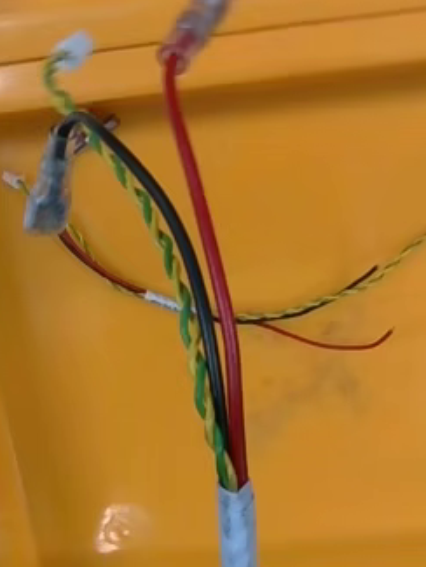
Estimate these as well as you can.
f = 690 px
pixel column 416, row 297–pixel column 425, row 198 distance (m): 0.045
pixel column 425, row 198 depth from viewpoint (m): 0.294
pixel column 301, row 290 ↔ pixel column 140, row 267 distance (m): 0.073
